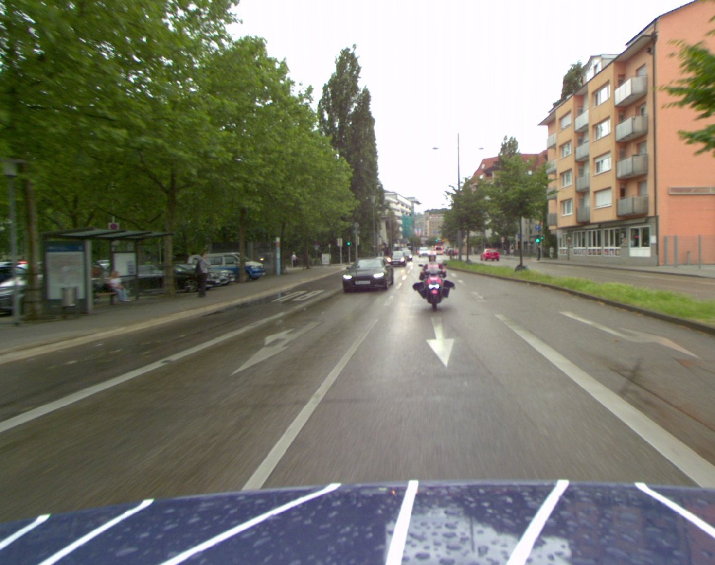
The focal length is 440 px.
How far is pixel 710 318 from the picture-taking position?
7.93 m

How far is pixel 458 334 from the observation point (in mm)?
8754

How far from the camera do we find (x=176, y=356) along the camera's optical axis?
8685 millimetres

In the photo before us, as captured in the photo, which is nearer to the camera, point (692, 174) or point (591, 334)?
point (591, 334)

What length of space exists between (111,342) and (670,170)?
33.5 m

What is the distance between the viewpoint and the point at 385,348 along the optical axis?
8.06 m

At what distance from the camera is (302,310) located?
14.8 meters

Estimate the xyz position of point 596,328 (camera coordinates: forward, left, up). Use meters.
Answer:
(8.24, -4.75, -0.92)

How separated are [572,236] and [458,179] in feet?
49.5

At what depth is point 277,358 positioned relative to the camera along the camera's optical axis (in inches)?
315

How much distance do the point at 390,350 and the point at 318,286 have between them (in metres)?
17.2

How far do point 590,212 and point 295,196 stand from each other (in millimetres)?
26622

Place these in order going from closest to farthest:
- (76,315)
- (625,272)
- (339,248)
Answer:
(76,315), (625,272), (339,248)

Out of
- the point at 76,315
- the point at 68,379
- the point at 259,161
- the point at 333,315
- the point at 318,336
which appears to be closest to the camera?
the point at 68,379

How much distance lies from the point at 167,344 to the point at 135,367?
2.18 meters

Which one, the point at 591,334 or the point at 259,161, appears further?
the point at 259,161

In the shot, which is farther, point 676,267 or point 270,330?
point 676,267

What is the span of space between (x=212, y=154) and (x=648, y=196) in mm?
29584

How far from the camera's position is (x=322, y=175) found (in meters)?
28.0

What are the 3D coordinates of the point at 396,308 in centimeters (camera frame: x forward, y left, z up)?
(1387, -131, -82)

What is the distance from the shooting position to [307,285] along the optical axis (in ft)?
85.4

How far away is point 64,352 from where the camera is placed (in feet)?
32.3

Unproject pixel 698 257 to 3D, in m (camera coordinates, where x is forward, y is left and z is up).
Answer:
(28.33, -24.20, 1.73)
